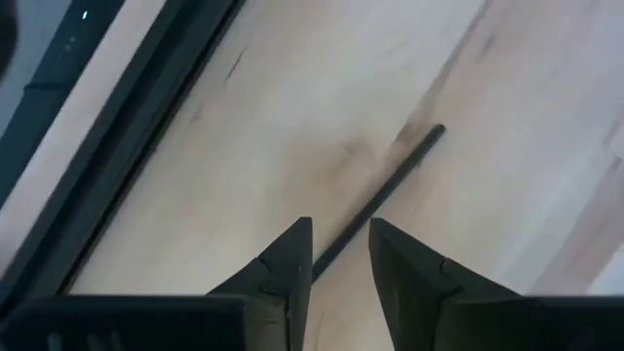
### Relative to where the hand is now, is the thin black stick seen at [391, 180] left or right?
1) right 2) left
1

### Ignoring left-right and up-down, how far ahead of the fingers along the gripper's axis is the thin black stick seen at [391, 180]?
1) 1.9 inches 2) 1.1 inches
1

